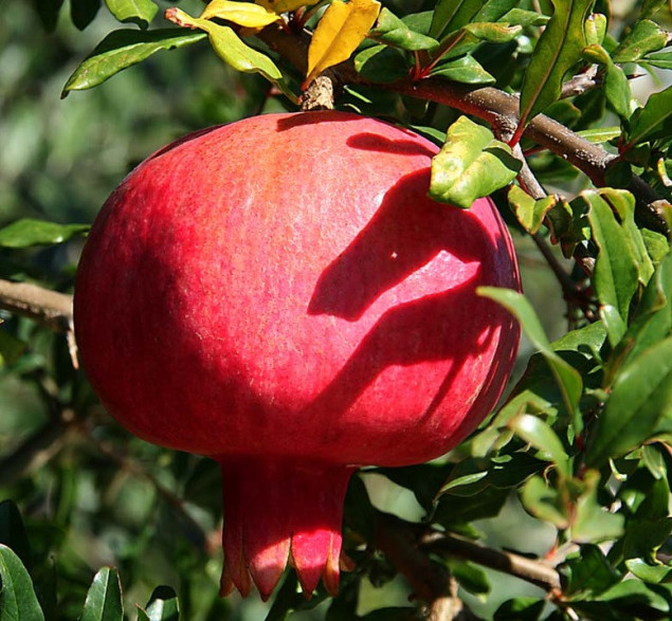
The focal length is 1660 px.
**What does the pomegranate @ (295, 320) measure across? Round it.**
Approx. 9 centimetres.

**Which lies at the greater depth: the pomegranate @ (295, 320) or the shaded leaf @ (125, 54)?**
The shaded leaf.

